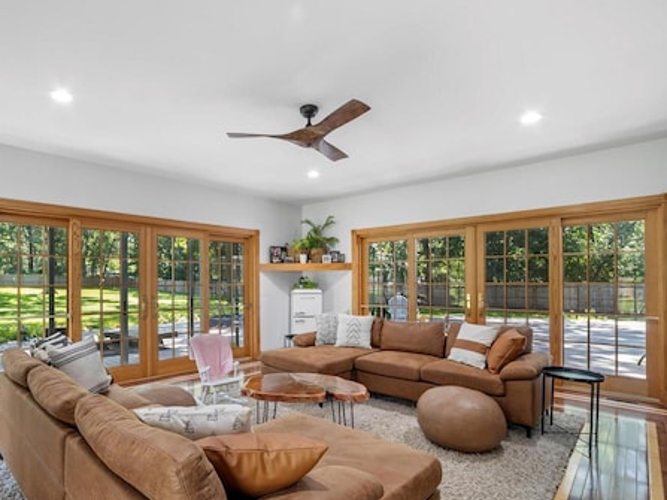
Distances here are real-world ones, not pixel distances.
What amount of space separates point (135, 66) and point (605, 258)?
5.01 meters

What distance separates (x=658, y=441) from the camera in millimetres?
3554

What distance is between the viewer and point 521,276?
5.35 meters

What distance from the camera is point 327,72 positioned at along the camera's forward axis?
2.83 meters

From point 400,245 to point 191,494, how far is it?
553 centimetres

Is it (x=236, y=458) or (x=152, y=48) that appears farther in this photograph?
(x=152, y=48)

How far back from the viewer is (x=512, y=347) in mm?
3815

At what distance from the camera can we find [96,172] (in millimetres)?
4530

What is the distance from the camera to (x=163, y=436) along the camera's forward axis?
1.18 meters

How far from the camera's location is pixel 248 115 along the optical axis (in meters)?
3.41

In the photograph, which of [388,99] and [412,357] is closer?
[388,99]

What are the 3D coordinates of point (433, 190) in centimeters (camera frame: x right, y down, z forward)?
(133, -80, 599)

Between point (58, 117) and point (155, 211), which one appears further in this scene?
point (155, 211)

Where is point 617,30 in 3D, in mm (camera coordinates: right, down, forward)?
(1550, -1214, 2628)

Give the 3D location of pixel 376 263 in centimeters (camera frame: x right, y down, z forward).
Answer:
(63, 23, 657)

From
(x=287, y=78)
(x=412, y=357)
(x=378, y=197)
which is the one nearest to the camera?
(x=287, y=78)

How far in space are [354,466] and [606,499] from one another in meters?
1.75

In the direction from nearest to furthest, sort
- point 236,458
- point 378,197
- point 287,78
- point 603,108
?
point 236,458 → point 287,78 → point 603,108 → point 378,197

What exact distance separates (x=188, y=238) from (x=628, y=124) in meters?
4.93

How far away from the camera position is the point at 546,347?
514cm

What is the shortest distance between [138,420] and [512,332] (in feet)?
11.7

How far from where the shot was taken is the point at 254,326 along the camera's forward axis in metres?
6.37

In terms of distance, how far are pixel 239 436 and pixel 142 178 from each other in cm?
449
